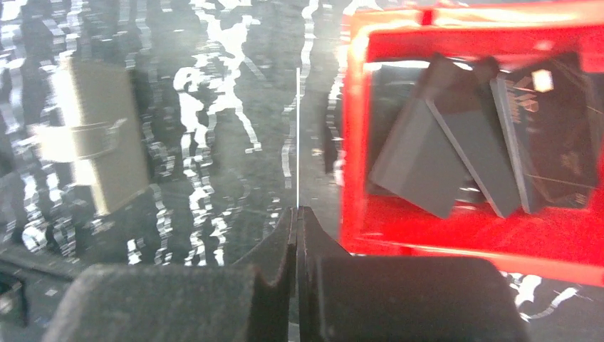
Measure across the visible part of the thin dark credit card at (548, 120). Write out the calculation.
Physical size ≈ 7.5 cm
Edge pixels: (534, 64), (568, 198)
Size in pixels = √((568 - 534)² + (198 - 64)²) = 138 px
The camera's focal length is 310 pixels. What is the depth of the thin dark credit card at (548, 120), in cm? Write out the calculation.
Depth = focal length · physical size / size in pixels = 310 · 7.5 / 138 = 16.8 cm
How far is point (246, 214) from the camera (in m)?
0.27
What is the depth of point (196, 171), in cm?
27.0
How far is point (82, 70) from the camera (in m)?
0.20
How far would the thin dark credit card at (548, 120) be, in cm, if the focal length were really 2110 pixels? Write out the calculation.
Depth = focal length · physical size / size in pixels = 2110 · 7.5 / 138 = 114.7 cm
